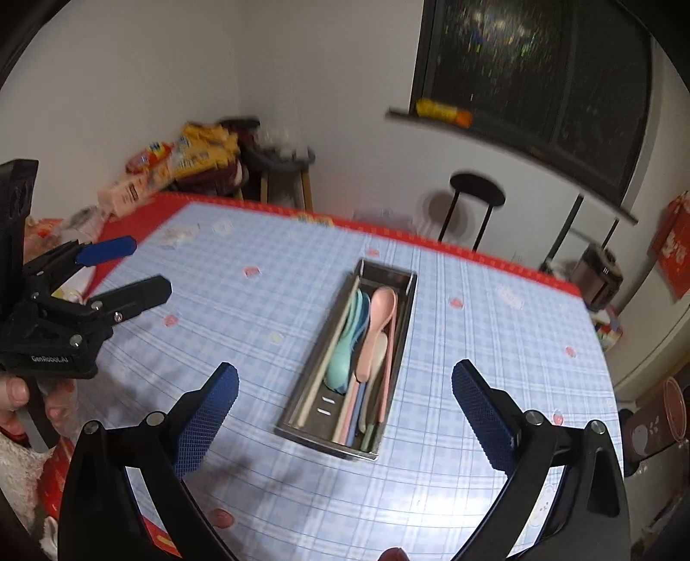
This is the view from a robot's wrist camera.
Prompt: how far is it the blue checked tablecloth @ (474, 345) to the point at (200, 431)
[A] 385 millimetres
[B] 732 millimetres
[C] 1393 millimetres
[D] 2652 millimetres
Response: A

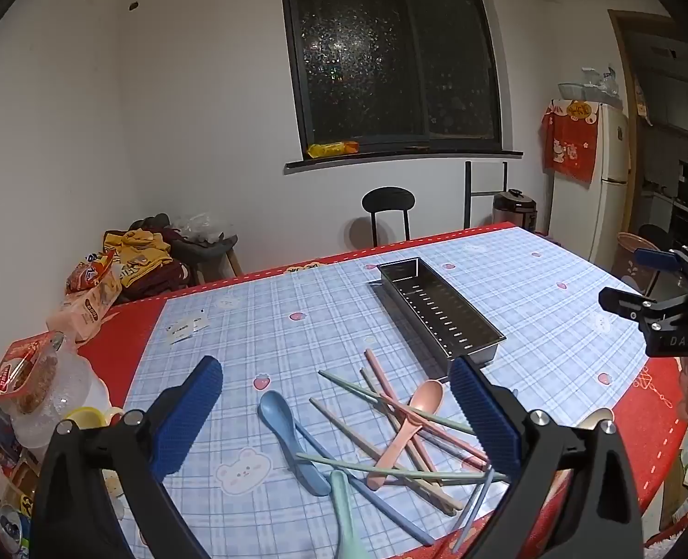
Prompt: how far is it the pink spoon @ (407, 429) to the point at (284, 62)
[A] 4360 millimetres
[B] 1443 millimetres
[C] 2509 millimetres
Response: B

